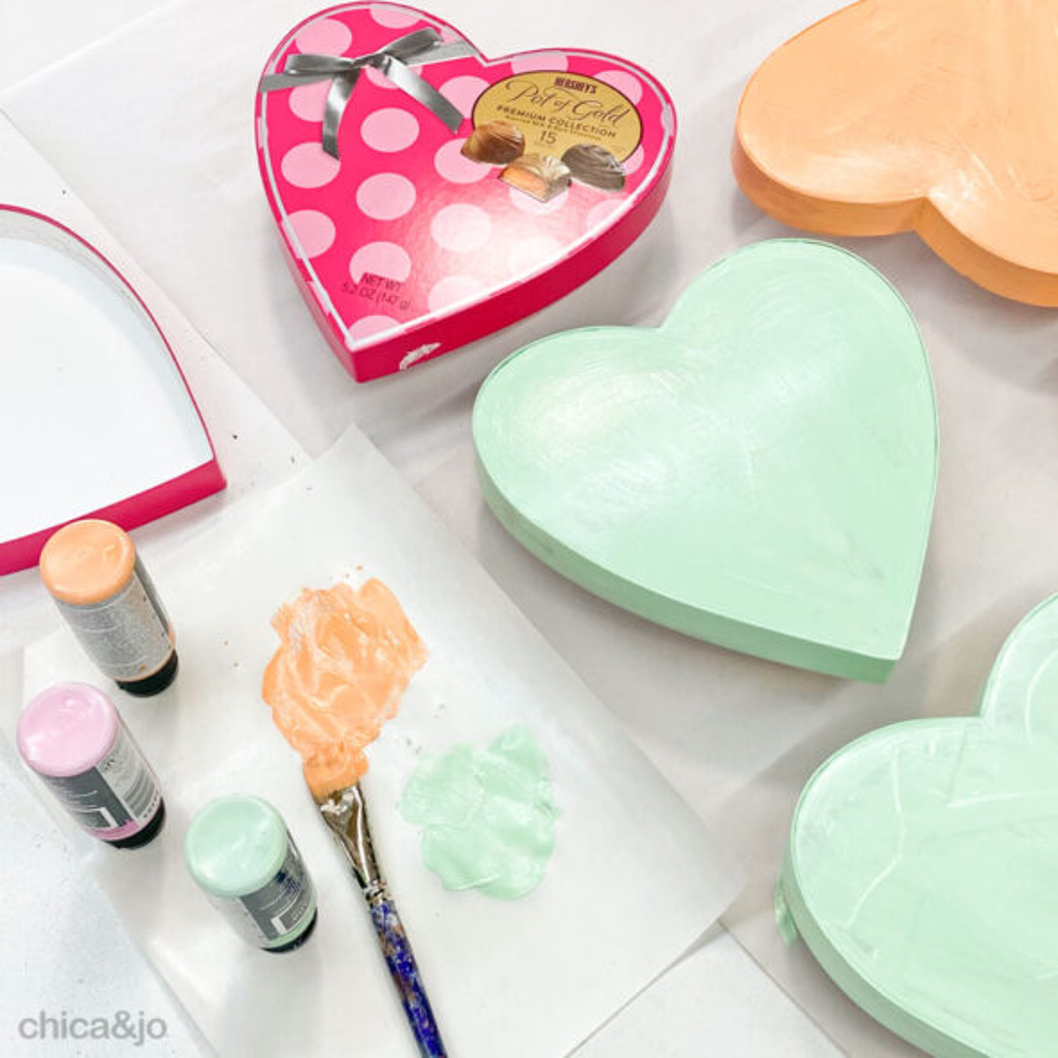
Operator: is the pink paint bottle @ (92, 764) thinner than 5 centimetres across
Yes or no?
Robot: yes
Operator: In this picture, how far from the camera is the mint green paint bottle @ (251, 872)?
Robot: 63.4 centimetres
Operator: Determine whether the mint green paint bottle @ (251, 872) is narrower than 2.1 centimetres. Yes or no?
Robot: no
